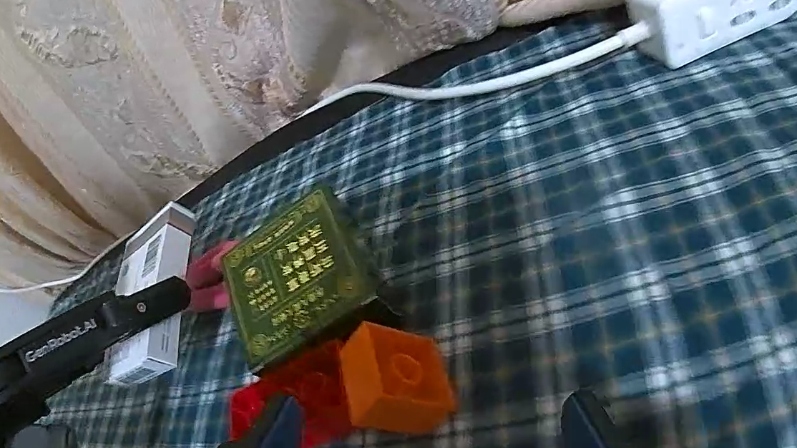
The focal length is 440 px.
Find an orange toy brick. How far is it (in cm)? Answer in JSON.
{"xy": [394, 376], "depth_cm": 13.9}
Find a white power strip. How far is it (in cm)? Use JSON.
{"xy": [692, 13], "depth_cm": 17.6}
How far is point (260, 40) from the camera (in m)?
0.30
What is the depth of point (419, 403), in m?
0.14
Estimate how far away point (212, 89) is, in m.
0.33
